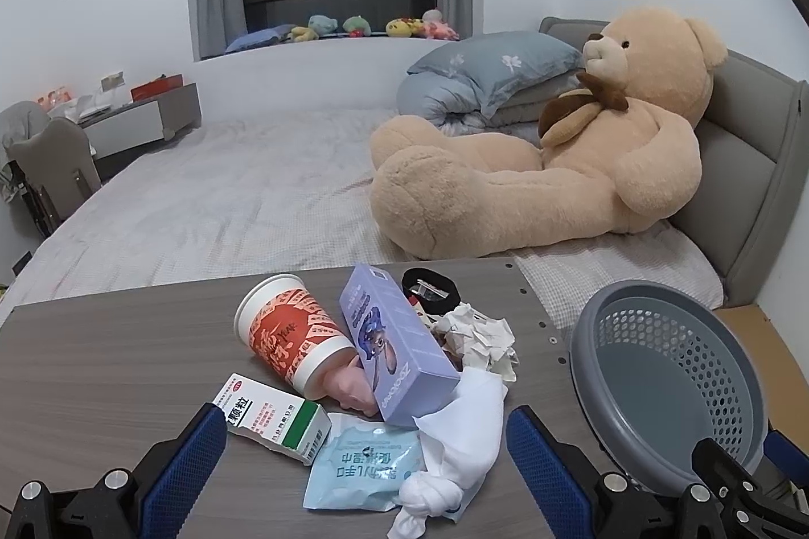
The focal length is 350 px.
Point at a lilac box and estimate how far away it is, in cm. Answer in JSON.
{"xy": [409, 371], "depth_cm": 19.4}
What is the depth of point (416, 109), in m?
1.04
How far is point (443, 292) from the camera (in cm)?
32.0
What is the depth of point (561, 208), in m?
0.54
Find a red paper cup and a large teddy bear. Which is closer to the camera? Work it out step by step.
Red paper cup: at (279, 320), depth ≈ 24.4 cm
Large teddy bear: at (617, 163), depth ≈ 49.1 cm
Comparison: 24.4 < 49.1
Closer to the camera: red paper cup
